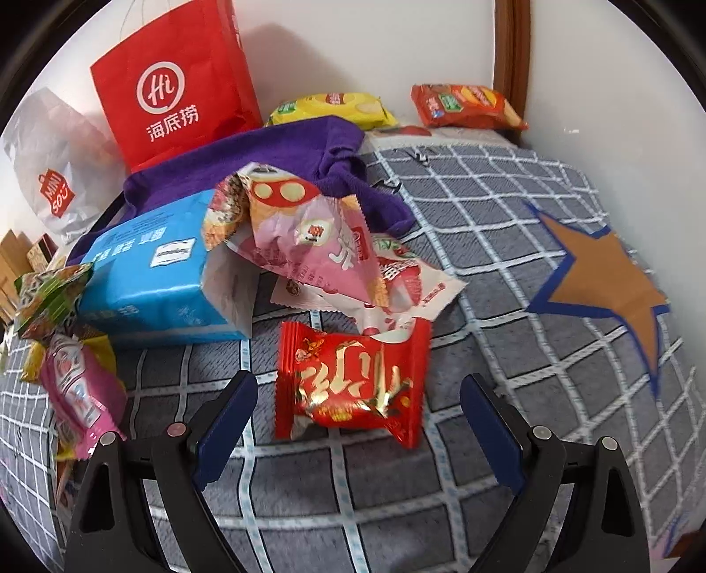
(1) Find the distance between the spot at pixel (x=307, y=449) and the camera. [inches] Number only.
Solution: 4.2
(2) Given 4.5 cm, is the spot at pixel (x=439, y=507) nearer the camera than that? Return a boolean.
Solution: False
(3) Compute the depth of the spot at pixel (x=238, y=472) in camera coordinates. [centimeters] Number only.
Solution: 9.8
